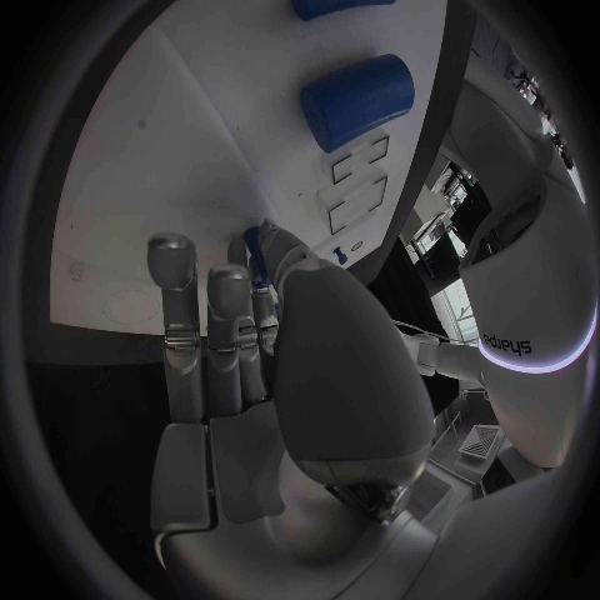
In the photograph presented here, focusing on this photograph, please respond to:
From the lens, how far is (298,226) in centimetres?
17.1

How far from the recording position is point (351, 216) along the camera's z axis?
0.537 feet

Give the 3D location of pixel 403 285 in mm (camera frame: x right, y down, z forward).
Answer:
(1000, -90, 1404)

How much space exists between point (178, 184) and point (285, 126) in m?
0.07

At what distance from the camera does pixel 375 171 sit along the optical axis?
0.12 metres

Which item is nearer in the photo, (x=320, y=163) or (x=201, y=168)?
(x=201, y=168)

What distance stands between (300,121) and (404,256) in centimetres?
172.3

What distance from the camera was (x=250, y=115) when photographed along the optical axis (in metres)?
0.07

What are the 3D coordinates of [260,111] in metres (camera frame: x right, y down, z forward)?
(-0.020, -0.082, 0.069)

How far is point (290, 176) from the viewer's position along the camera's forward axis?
11.7 cm

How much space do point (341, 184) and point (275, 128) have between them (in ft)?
0.23

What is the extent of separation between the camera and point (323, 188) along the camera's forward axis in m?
0.14

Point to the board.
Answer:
(139, 175)

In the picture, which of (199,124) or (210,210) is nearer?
(199,124)

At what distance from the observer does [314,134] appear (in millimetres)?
82

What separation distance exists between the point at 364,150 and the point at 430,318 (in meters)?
1.67

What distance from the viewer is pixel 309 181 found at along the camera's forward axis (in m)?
0.13

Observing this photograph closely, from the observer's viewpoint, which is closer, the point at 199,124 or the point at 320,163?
the point at 199,124
